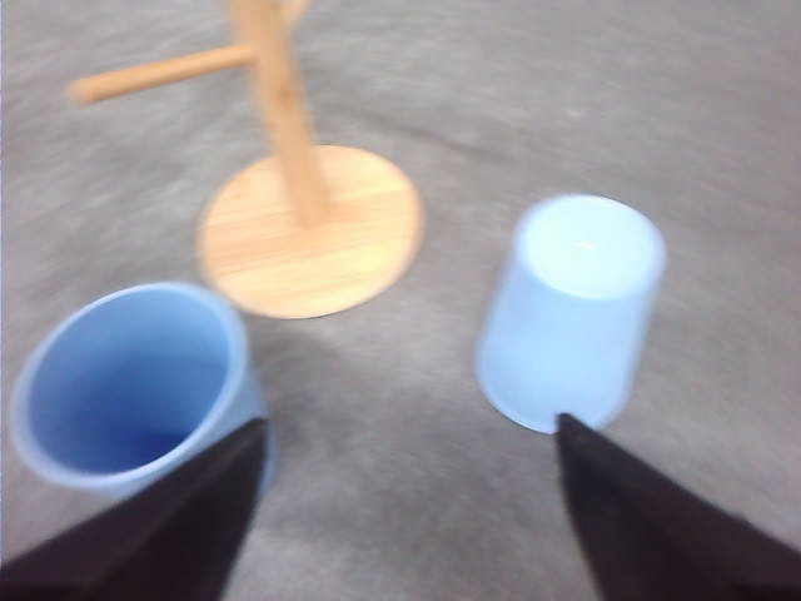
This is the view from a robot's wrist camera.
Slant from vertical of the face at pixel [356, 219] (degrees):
88 deg
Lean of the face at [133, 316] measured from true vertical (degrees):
9 deg
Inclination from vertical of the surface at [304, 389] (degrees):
90 deg
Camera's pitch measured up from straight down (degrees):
35 deg
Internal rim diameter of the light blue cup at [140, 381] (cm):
8 cm
